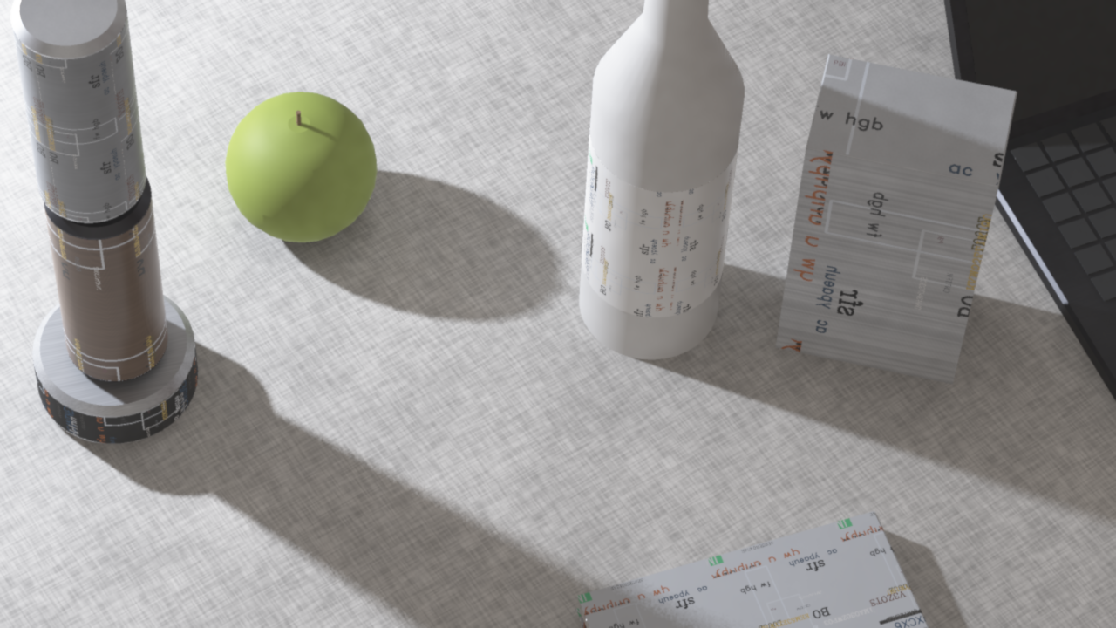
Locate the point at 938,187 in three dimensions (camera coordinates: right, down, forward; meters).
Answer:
(0.189, -0.063, 1.646)

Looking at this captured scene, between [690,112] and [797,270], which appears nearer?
[690,112]

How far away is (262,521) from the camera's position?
5.634ft

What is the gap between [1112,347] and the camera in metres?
1.78

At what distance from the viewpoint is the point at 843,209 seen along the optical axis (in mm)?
1678

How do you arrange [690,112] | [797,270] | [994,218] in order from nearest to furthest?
[690,112] < [797,270] < [994,218]

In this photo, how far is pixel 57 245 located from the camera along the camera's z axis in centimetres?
163.4

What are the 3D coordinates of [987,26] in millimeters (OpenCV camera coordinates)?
(238, -159, 1831)

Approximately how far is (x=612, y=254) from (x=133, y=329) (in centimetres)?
25.0

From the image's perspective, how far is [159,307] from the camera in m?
1.70

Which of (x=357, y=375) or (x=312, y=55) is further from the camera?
(x=312, y=55)

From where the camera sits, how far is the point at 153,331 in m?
1.70

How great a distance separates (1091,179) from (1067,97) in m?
0.05

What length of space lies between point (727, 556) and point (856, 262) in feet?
0.55

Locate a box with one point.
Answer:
(893, 217)

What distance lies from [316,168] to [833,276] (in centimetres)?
28.1

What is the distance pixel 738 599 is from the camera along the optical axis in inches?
66.25

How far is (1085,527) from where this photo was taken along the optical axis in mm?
1731
